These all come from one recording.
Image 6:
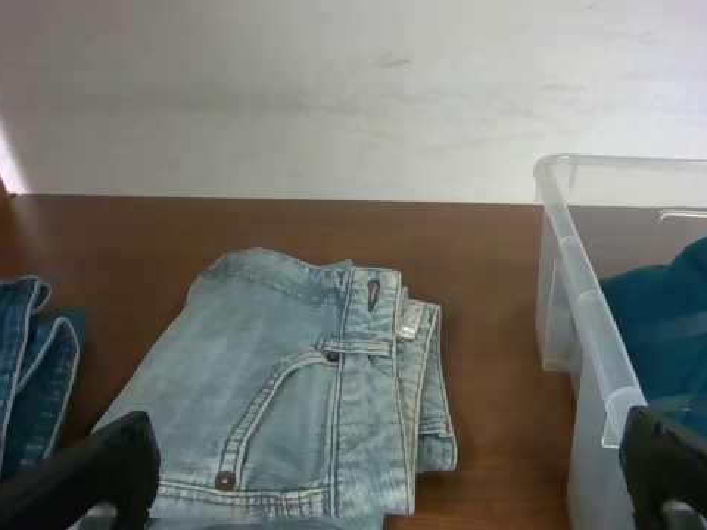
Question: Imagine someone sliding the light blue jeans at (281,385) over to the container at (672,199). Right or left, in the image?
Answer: right

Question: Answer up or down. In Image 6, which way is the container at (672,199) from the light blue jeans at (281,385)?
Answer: up

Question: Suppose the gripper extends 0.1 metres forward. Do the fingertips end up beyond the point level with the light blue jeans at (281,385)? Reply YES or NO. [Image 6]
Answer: NO

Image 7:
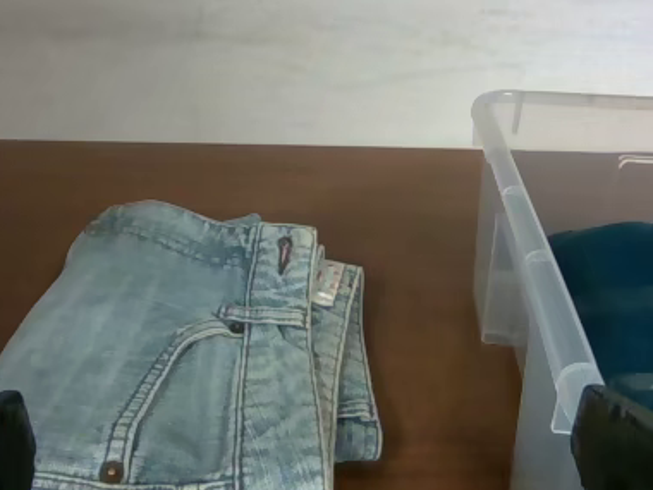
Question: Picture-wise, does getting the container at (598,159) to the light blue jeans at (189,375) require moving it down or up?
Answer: down

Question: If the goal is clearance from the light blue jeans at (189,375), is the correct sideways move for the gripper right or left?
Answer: right

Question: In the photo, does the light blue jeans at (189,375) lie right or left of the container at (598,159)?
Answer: left

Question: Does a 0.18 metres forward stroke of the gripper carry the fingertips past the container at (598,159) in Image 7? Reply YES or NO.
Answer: NO

